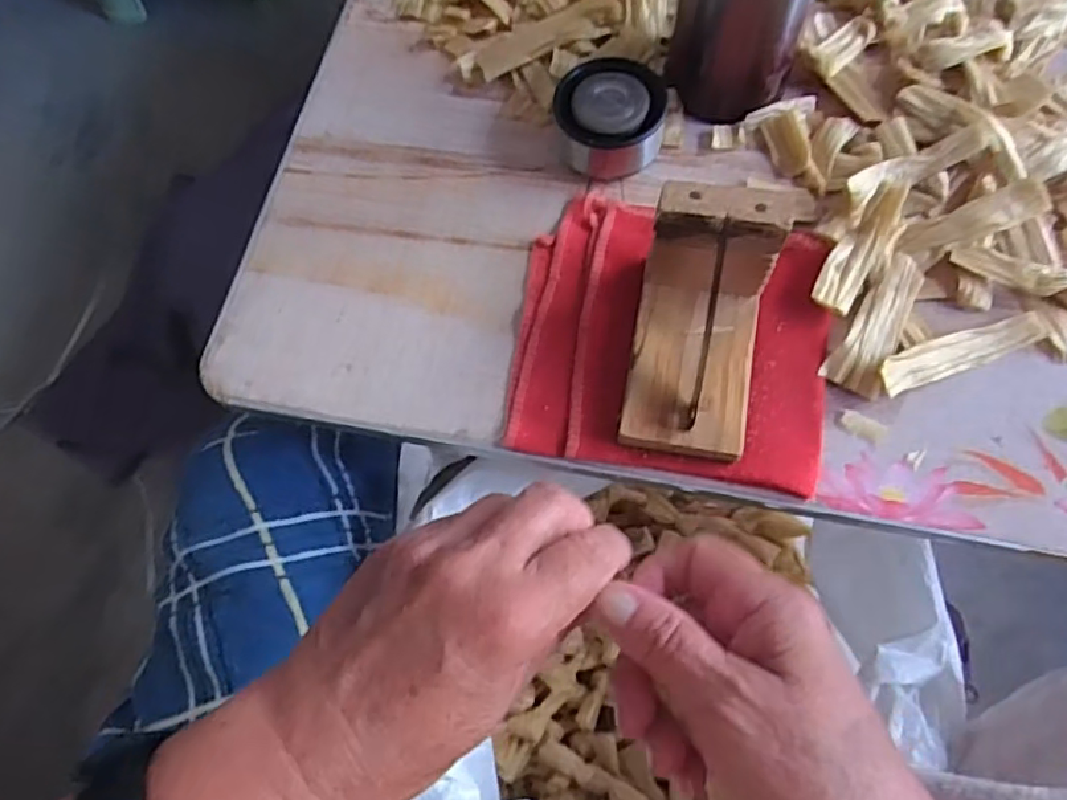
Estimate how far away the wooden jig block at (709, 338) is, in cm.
36.2
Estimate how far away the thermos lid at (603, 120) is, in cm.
43.7
